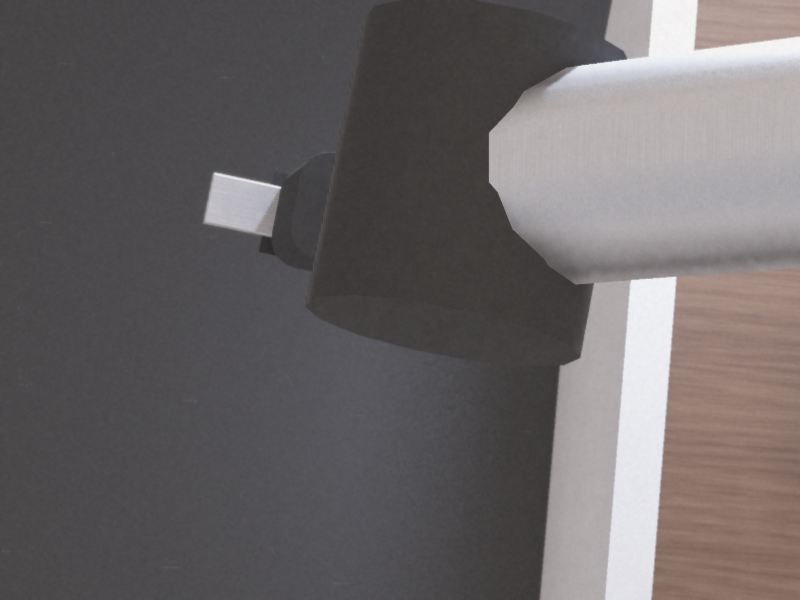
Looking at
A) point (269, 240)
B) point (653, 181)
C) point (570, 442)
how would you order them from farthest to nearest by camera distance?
1. point (570, 442)
2. point (269, 240)
3. point (653, 181)

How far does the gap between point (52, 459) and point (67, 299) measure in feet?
0.499

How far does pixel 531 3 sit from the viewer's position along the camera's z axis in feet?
7.799

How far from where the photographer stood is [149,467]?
2300 mm

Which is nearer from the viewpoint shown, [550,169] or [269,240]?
[550,169]

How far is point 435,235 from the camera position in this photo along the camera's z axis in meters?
0.760

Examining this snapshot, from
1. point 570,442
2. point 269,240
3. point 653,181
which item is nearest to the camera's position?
point 653,181

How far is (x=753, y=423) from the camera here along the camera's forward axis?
1362 millimetres

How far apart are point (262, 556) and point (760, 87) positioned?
5.278 feet

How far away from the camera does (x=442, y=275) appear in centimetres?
75.8

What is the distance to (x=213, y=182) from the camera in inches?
38.89

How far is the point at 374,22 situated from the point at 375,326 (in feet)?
0.326

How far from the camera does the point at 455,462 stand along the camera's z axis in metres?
2.294

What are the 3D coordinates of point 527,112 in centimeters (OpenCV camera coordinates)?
(3.9, -5.8, 76.3)

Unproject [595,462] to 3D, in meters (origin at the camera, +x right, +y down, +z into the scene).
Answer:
(0.104, 0.087, 1.323)

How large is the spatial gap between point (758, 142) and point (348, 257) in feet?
0.452

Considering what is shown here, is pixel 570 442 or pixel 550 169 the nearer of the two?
pixel 550 169

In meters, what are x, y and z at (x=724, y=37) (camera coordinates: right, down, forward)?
(0.184, -0.149, 1.405)

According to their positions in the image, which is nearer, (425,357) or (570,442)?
(570,442)

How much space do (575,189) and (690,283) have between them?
2.099 ft

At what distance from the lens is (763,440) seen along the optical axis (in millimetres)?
1360

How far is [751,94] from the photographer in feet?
2.355

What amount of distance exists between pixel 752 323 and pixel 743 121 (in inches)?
26.23
